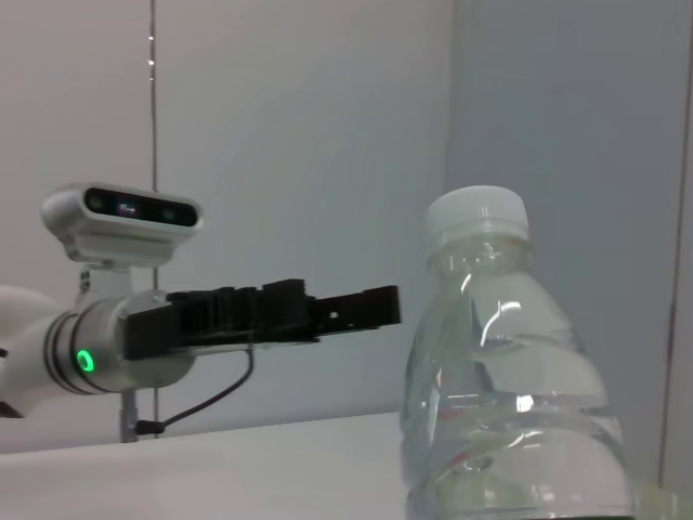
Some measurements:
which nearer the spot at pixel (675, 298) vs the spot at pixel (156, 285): the spot at pixel (675, 298)
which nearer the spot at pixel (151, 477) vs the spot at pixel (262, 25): the spot at pixel (151, 477)
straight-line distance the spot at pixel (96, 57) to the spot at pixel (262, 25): 19 cm
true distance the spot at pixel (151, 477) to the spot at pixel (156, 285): 22 cm
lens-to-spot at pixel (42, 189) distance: 73 cm
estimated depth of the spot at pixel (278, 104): 81 cm
